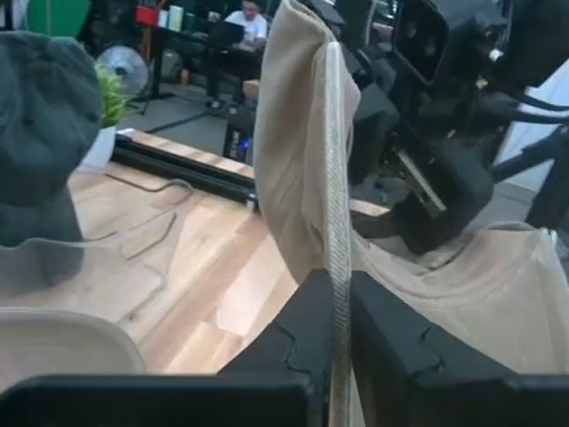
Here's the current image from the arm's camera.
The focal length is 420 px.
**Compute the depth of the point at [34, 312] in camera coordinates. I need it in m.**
Looks like 0.292 m.

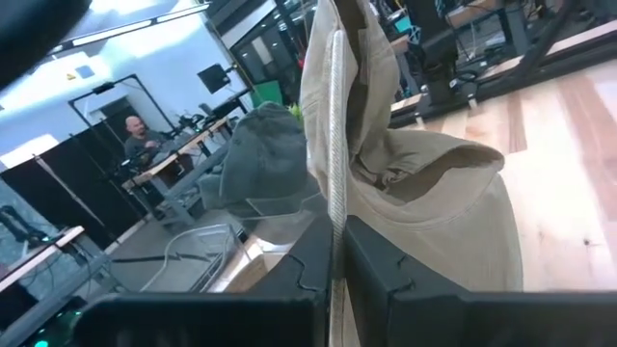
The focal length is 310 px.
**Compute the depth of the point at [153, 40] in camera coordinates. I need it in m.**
Looks like 4.307 m.

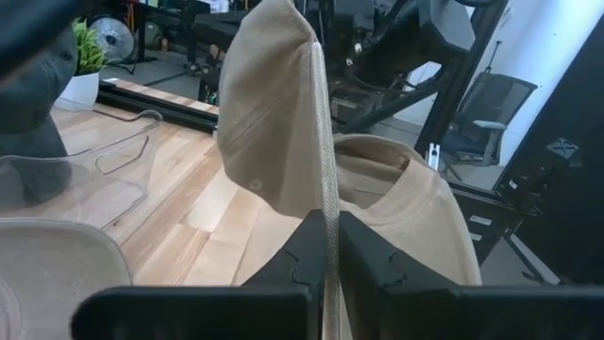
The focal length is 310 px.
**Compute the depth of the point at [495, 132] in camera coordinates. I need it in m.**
Looks like 2.513 m.

